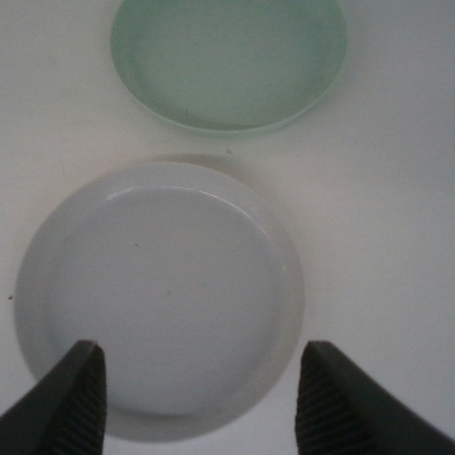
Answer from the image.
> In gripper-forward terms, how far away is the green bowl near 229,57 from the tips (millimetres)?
It's 373 mm.
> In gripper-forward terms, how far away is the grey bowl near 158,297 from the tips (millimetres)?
It's 237 mm.
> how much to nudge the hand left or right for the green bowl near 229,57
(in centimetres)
I'd say 4 cm to the right.
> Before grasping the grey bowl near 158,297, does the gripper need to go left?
yes
